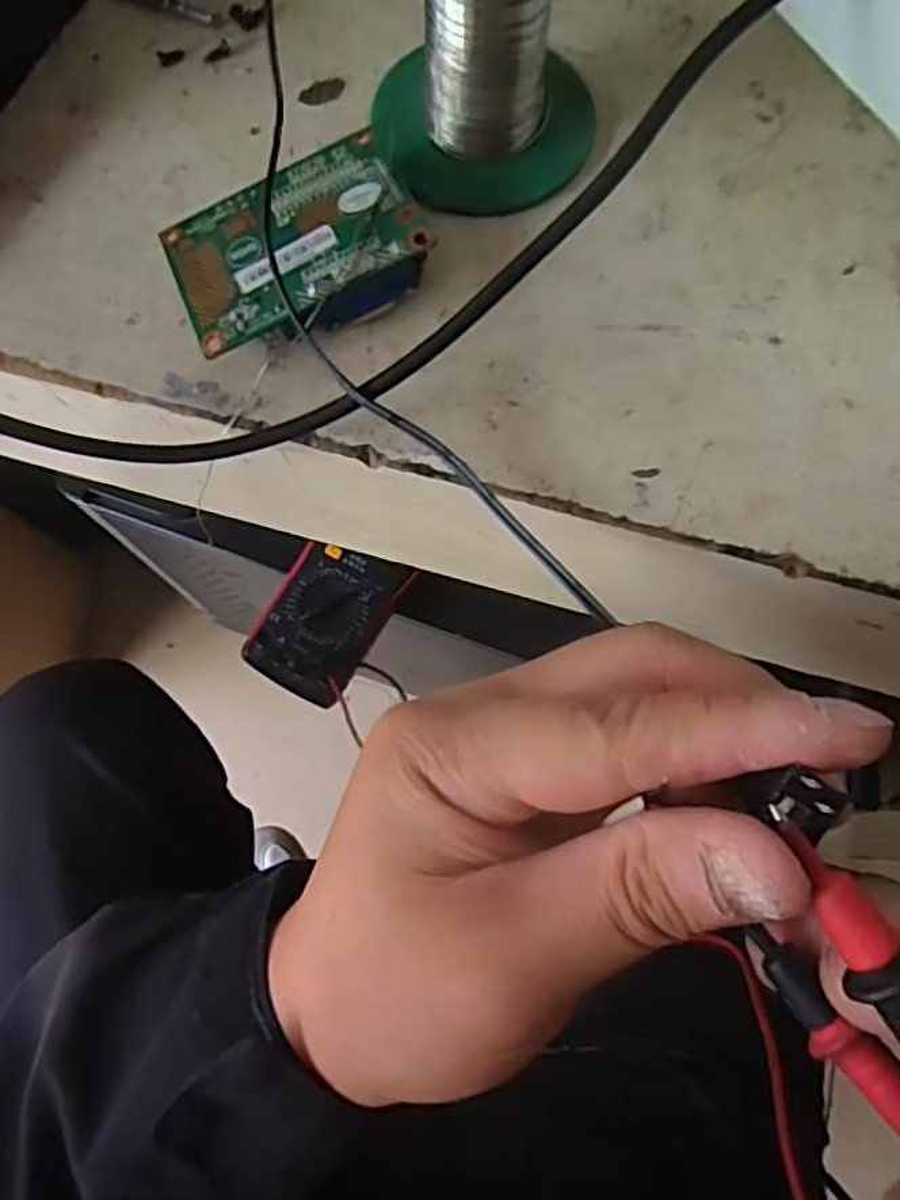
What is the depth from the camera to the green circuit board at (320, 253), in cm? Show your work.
Opposite edges: (188, 316), (414, 203)
Real size across the line of sight: about 7.1 cm
Size in pixels = sqrt((414 - 188)^2 + (316 - 203)^2) = 253 px
Focal length: about 770 px
Depth = focal length * real size / size in pixels = 770 * 7.1 / 253 = 21.6 cm
